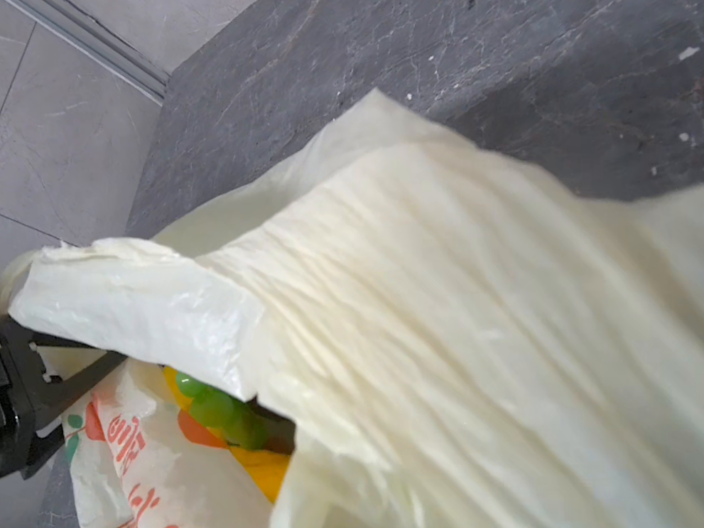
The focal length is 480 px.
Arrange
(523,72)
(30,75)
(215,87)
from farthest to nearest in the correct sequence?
(30,75), (215,87), (523,72)

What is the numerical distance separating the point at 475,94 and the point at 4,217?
61.9cm

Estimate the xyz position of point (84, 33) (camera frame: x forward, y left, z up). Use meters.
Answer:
(0.685, 0.398, 0.319)

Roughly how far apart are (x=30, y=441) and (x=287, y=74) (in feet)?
1.19

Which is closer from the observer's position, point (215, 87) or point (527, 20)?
point (527, 20)

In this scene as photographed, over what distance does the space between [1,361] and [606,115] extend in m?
0.34

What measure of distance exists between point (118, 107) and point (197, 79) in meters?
0.19

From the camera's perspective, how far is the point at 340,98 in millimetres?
394

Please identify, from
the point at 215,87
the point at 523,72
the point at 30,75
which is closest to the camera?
the point at 523,72

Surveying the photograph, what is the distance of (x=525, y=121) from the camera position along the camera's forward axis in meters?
0.27

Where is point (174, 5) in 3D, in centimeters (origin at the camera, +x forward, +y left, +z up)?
(64.1, 24.3, 32.7)

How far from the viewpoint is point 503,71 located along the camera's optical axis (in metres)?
0.29

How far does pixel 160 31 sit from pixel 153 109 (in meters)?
0.13

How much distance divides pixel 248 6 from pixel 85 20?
28.3 centimetres

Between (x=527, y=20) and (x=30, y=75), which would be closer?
(x=527, y=20)

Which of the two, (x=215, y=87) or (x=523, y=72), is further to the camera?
(x=215, y=87)

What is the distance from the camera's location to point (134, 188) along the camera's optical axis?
74.1cm

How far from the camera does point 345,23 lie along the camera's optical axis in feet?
1.40

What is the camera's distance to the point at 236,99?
528 millimetres

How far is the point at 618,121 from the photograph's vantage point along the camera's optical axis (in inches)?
9.36

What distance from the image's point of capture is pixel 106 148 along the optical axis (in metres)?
0.71

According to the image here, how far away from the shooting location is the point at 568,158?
0.25 metres

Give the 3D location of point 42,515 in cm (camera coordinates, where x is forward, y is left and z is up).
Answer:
(50.9, 36.1, -27.5)
